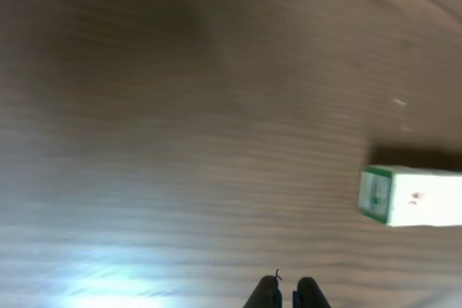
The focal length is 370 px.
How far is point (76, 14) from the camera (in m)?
0.151
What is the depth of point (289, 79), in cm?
19.6
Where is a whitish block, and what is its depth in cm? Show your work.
Location: (412, 197)
Opposite edges: (458, 225), (461, 172)
Size in the image = √((461 − 458)² + (225 − 172)²) = 53 px
Actual size ≈ 3.2 cm
Depth = focal length × actual size ÷ size in the image = 370 × 3.2 ÷ 53 = 22.3 cm
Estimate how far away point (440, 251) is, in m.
0.264
